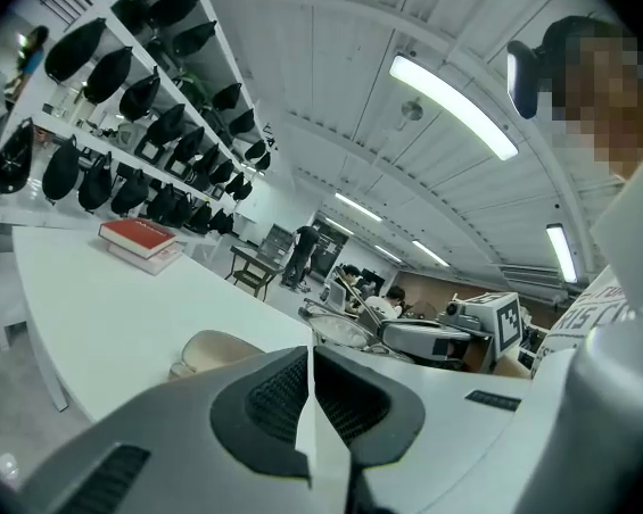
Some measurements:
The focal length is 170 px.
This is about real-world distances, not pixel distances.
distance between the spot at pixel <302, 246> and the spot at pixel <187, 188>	9.3 ft
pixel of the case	<214, 349>
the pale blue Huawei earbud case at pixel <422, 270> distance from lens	Not in this picture
